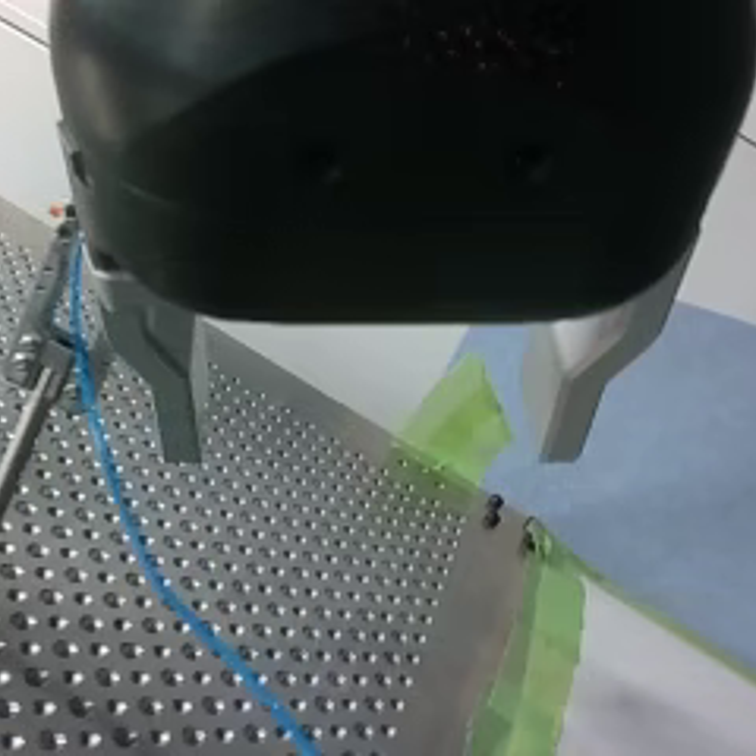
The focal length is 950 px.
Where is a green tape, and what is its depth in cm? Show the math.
Pixel: (458, 433)
Edge pixels: (434, 464), (491, 389)
Size in the image = √((491 − 434)² + (464 − 389)²) = 94 px
Actual size ≈ 7.0 cm
Depth = focal length × actual size ÷ size in the image = 950 × 7.0 ÷ 94 = 70.7 cm
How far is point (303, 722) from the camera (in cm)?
39.9
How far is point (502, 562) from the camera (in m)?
0.62
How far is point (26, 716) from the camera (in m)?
0.34
